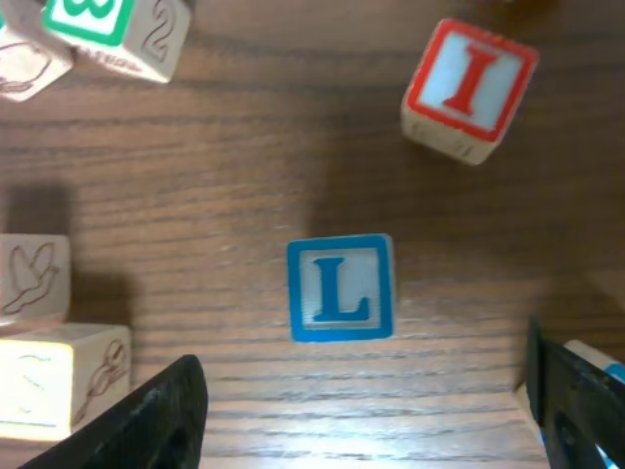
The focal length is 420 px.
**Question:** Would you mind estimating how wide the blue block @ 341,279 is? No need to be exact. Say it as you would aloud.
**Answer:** Thirty millimetres.

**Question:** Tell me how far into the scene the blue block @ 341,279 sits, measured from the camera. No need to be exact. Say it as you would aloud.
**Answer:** One hundred twenty-one millimetres.

